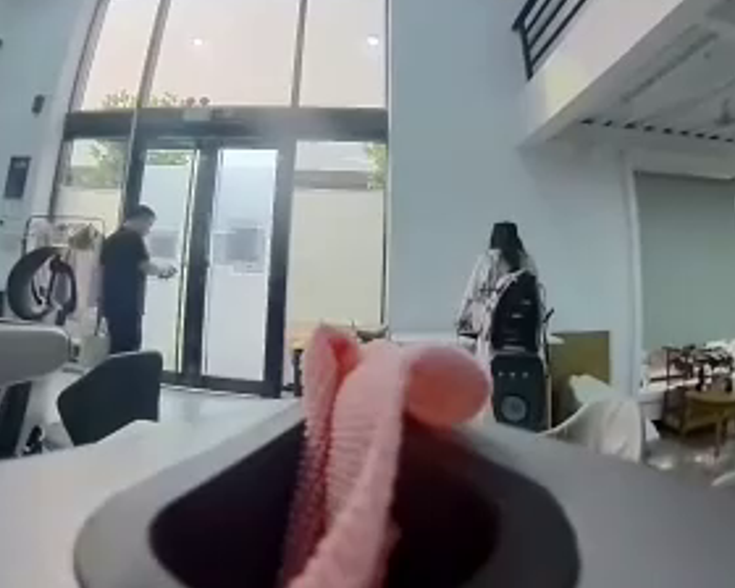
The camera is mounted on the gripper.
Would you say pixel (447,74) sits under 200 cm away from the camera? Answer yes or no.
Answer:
No.
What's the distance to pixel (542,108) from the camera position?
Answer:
The depth is 281 cm.
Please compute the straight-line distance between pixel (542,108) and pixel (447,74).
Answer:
It's about 103 cm.
